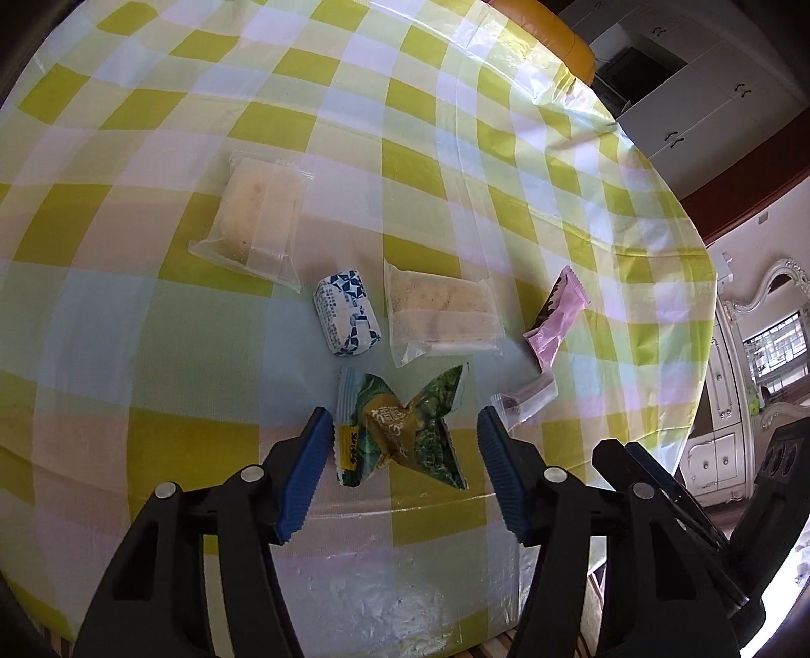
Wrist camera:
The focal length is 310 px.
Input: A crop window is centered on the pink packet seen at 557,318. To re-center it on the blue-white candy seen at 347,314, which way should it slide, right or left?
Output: left
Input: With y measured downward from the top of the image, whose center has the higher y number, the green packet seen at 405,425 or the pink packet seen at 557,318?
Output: the green packet
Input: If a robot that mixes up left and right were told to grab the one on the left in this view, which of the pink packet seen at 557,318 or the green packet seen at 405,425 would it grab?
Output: the pink packet
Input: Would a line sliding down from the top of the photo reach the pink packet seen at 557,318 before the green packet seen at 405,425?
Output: yes
